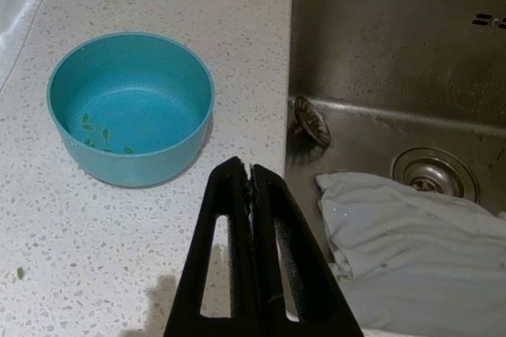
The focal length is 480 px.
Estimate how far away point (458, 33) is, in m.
0.559
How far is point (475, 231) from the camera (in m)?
0.590
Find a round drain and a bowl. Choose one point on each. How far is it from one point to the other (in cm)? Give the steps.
Round drain: at (429, 169), depth ≈ 64.3 cm
Bowl: at (131, 84), depth ≈ 36.8 cm
Gap in the image plane ≈ 36.8 cm
Depth gap = 64.3 - 36.8 = 27.5 cm
Distance = √(gap in the image plane² + depth gap²) = √(36.8² + 27.5²) = 45.9 cm
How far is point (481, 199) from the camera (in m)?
0.630
